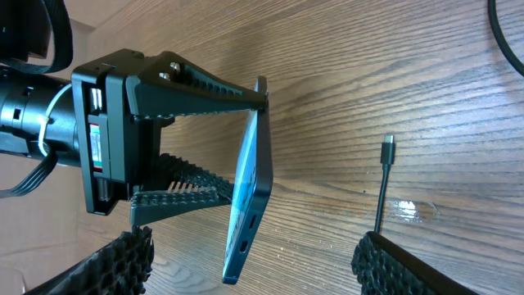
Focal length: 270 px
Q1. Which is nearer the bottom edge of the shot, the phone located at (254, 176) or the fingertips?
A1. the fingertips

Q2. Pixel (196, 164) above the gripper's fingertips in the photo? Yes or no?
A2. yes

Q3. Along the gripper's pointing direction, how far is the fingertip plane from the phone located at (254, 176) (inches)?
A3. approximately 1.0 inches

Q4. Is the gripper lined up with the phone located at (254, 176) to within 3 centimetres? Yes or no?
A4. yes

